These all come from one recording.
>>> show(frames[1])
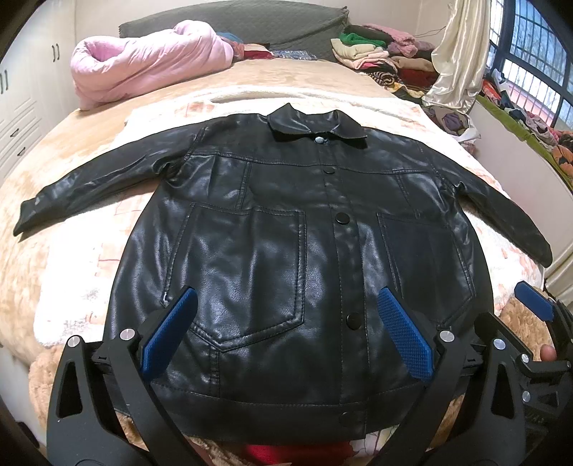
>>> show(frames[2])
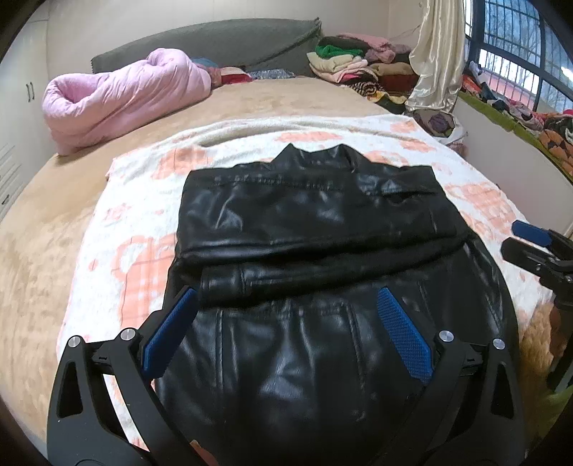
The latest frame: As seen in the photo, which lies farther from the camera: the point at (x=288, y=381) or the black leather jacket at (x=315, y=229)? the black leather jacket at (x=315, y=229)
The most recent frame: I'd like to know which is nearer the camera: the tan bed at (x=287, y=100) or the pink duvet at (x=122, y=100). the pink duvet
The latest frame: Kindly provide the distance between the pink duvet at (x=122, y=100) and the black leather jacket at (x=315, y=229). 91.2 cm
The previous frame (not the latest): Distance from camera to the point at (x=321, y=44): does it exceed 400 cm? no
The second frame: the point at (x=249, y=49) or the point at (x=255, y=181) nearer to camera the point at (x=255, y=181)
